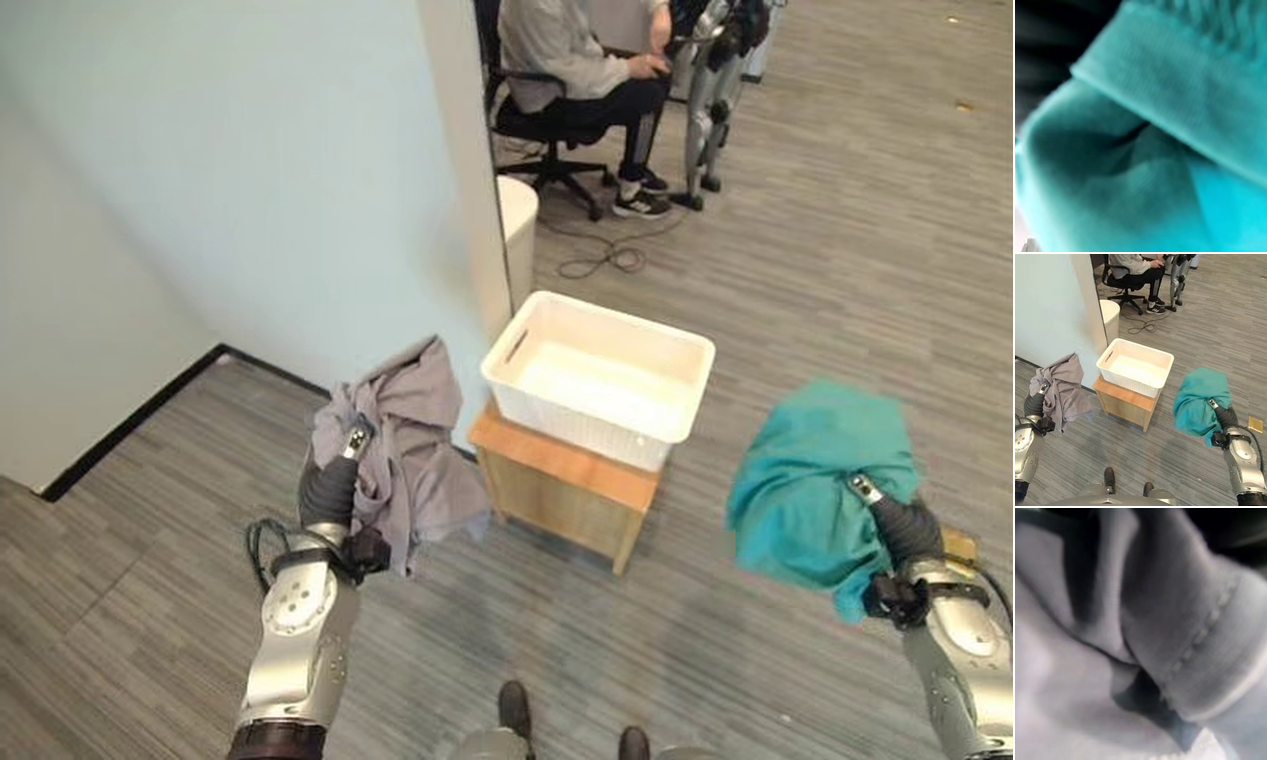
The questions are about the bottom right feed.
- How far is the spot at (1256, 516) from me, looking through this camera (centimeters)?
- Around 4.9 cm.
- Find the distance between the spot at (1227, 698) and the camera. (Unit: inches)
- Approximately 1.7 in.
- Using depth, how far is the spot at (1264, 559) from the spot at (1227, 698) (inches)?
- Straight line: 1.9 in.
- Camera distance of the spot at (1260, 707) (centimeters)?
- I'd say 4.5 cm.
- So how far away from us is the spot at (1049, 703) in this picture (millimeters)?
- Roughly 68 mm.
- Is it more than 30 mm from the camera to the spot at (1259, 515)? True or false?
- true
